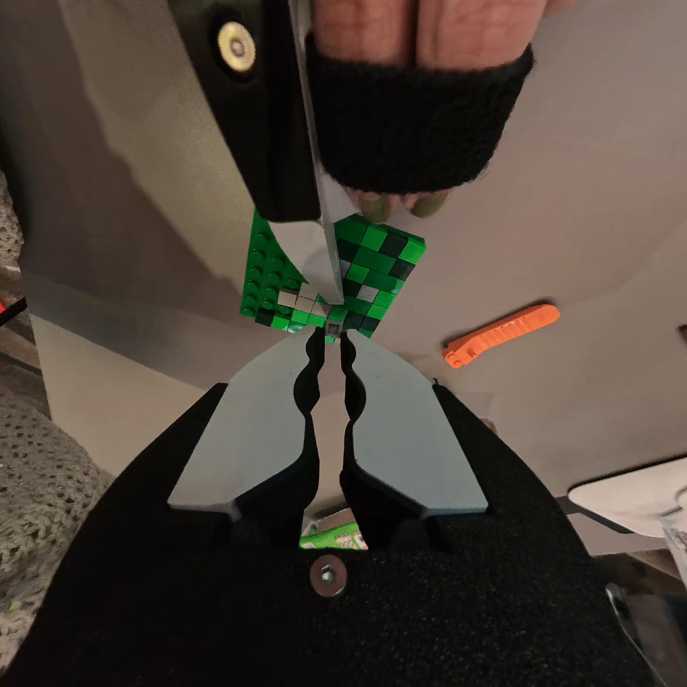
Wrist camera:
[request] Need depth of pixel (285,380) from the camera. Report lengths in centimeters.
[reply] 9.4 centimeters
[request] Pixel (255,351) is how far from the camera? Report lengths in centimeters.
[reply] 27.4 centimeters
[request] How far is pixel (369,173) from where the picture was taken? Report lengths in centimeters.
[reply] 7.2 centimeters
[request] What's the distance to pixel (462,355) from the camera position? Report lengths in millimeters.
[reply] 225 millimeters
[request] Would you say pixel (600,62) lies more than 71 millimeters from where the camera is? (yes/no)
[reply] Yes
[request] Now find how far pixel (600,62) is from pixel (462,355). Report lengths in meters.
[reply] 0.151 meters
